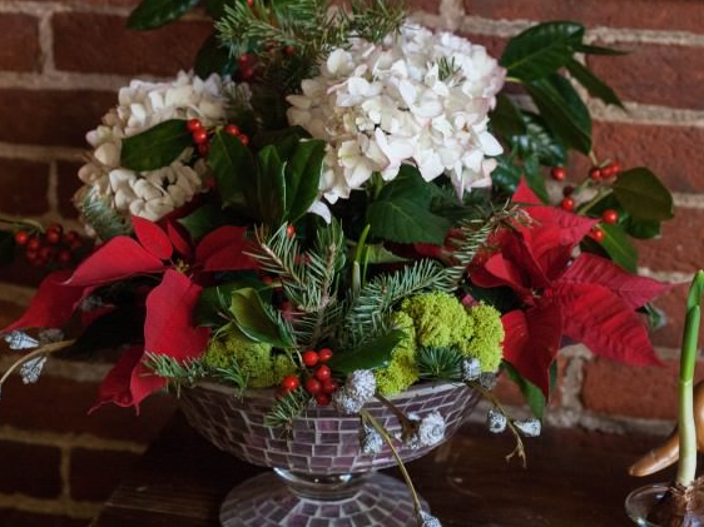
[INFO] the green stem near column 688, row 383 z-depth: 111.7 cm
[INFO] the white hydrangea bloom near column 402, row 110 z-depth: 103.5 cm
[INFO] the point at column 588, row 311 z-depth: 105.5 cm
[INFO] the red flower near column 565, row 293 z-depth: 106.6 cm
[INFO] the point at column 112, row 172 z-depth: 112.4 cm
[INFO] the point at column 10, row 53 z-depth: 144.3 cm
